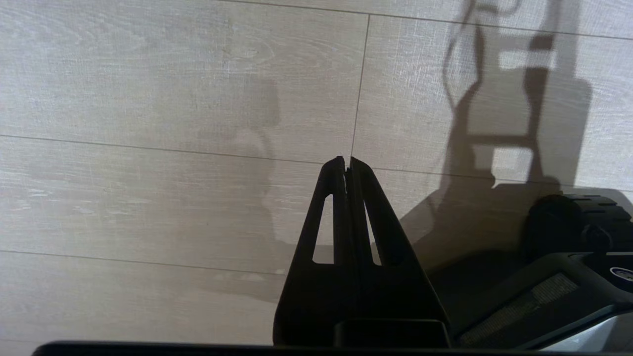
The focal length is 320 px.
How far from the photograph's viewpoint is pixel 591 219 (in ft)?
1.227

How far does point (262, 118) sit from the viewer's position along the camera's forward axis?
0.437 metres

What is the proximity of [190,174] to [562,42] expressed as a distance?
0.520 meters

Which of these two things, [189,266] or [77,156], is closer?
[77,156]

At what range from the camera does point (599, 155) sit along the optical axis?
1.465 feet

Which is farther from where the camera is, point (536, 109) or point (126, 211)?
point (126, 211)

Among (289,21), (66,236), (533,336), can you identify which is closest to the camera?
(533,336)

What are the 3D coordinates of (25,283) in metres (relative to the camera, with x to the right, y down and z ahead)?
(-0.502, 0.178, 0.545)

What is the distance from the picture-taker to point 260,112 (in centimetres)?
43.5

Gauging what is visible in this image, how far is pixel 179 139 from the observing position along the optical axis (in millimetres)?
450

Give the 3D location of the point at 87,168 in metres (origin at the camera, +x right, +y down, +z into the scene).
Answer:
(-0.340, -0.018, 0.469)

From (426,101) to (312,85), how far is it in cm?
15.2

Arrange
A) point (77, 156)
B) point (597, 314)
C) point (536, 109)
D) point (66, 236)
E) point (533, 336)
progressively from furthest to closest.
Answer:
point (66, 236) → point (77, 156) → point (536, 109) → point (533, 336) → point (597, 314)

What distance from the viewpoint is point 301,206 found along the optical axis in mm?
483

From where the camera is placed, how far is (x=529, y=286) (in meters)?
0.303

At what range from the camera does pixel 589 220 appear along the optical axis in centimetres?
37.4

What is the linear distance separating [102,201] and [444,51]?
53.3 centimetres

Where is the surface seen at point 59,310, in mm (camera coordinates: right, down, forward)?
(-460, 232, 564)

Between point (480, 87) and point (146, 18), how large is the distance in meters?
0.433

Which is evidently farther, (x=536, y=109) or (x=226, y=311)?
(x=226, y=311)

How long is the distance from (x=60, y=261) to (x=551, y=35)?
794 millimetres

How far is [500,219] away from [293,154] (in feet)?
1.077

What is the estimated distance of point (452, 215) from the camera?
48.5cm
